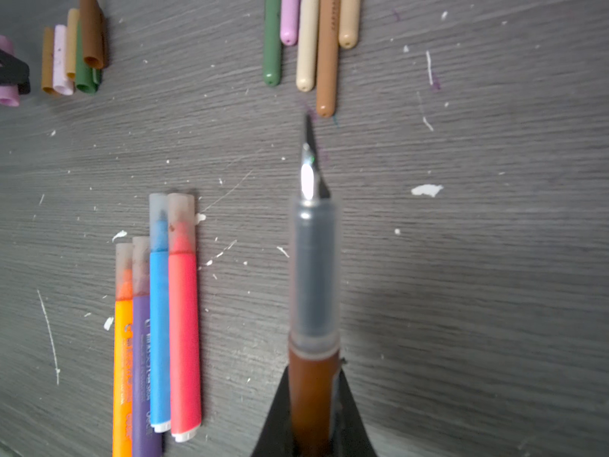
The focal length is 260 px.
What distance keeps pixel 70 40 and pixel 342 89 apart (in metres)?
0.247

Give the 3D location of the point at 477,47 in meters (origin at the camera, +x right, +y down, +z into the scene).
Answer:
(0.080, -0.078, 0.116)

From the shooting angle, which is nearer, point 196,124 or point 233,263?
point 233,263

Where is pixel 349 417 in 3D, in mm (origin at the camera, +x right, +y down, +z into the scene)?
(12, 46, 65)

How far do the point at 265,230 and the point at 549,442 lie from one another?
0.151 meters

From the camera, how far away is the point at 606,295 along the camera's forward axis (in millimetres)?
91

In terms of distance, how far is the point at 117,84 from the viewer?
21.6 centimetres

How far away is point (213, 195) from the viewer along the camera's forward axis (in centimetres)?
16.8

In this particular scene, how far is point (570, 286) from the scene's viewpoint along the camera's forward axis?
0.095 meters

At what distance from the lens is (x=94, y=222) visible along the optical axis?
0.211 meters

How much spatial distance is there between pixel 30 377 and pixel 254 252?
240mm

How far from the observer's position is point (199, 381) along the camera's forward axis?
15.7 centimetres

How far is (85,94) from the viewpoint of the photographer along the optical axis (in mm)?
231

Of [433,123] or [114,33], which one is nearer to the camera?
[433,123]

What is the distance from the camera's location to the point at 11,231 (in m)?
0.259

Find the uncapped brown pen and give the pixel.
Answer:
(313, 256)

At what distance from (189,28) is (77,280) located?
0.202 meters
